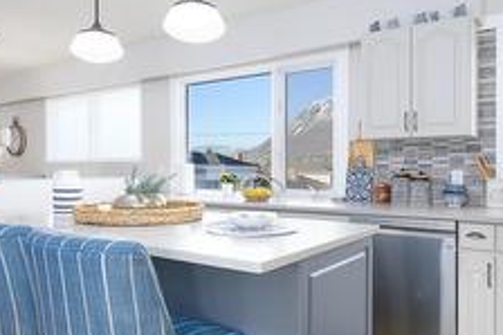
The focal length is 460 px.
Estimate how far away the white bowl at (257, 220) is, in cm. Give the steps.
Edges: (230, 221), (277, 221)
Physical size ~ 18.1 cm
Size in pixels = 277 - 230 = 47 px
Distance from the camera = focal length * physical size / size in pixels = 460 * 18.1 / 47 = 177.1 cm
